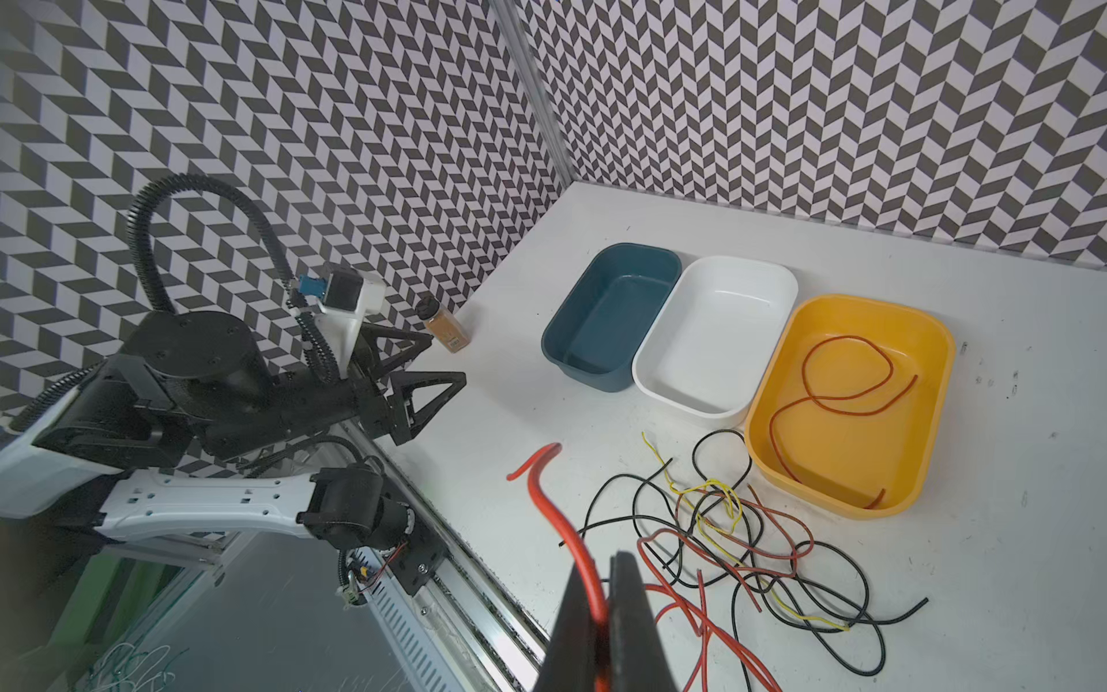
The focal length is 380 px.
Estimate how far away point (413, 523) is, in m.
0.572
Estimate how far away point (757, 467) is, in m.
0.472
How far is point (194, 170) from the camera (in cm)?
52.2
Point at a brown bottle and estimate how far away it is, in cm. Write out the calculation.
Pixel: (444, 325)
Edges: (420, 301), (463, 346)
Size in the image = sqrt((463 - 420)^2 + (346 - 301)^2) = 62 px
Actual size: about 11.8 cm
Depth = focal length * actual size / size in the image = 380 * 11.8 / 62 = 72.3 cm
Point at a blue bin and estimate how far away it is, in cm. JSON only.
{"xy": [594, 335], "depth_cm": 68.5}
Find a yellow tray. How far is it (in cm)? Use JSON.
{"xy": [851, 457], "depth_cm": 44.0}
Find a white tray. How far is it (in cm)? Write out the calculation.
Pixel: (709, 342)
Edges: (678, 410), (747, 259)
Size in the image = sqrt((747 - 678)^2 + (410 - 259)^2) = 166 px
Actual size: about 24.9 cm
Depth = focal length * actual size / size in the image = 380 * 24.9 / 166 = 57.0 cm
